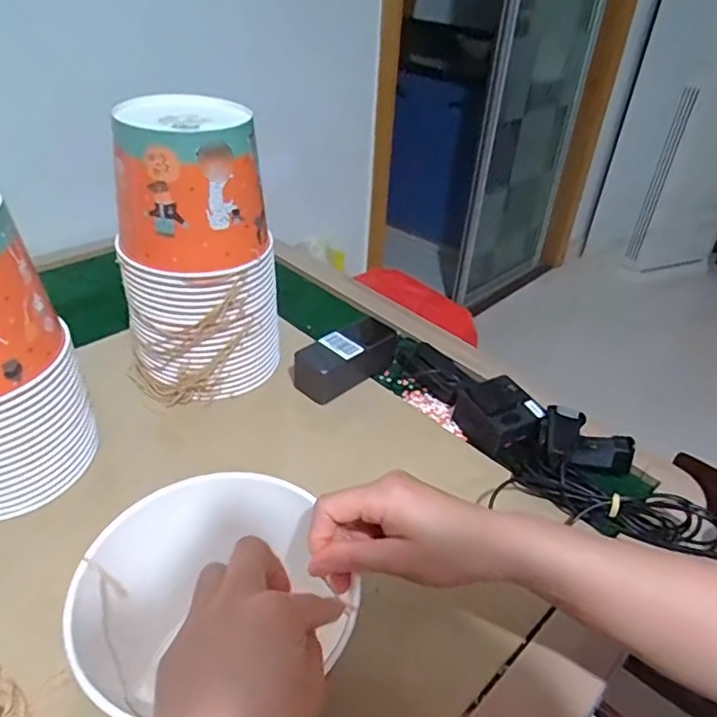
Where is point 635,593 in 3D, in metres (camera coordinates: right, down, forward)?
(0.165, 0.139, 0.343)

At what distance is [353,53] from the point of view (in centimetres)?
137.7

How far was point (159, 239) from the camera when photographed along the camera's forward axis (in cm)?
55.1

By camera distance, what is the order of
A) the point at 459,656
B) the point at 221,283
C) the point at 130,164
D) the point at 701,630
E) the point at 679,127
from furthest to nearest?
the point at 679,127 → the point at 221,283 → the point at 130,164 → the point at 459,656 → the point at 701,630

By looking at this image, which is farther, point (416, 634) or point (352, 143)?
point (352, 143)

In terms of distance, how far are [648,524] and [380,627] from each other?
0.268 m

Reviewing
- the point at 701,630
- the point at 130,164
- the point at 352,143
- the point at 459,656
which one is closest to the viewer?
the point at 701,630

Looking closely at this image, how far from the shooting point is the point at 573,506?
0.548 metres

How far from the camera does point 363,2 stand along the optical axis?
126.3 centimetres

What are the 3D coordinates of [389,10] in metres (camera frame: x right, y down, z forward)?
(0.074, -0.844, 1.399)

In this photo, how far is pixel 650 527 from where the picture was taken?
1.748 ft

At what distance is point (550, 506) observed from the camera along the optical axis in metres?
0.564

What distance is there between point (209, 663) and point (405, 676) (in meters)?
0.257

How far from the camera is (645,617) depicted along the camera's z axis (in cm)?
34.2

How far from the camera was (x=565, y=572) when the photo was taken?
339 millimetres

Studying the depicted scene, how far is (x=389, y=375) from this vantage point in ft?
2.396

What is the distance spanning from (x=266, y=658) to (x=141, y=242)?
42.9 centimetres

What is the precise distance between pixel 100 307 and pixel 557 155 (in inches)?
82.38

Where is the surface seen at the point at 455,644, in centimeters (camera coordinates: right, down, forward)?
(7.7, 22.6, 45.5)

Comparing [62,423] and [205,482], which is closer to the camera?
[205,482]

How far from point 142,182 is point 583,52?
2167mm

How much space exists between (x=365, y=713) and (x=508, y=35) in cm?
208.8

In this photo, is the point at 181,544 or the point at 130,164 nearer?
the point at 181,544
